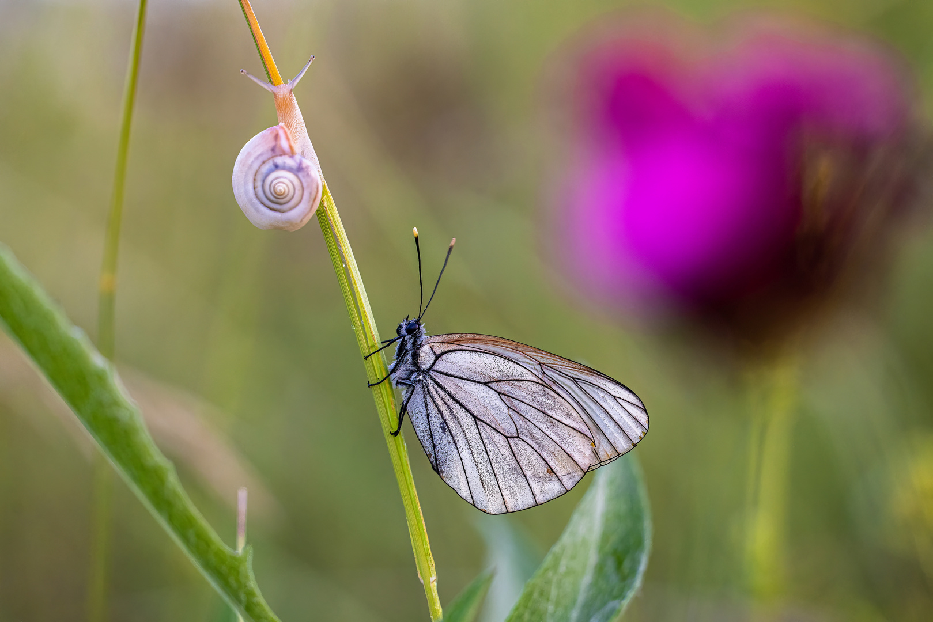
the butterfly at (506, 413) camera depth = 5.3 inches
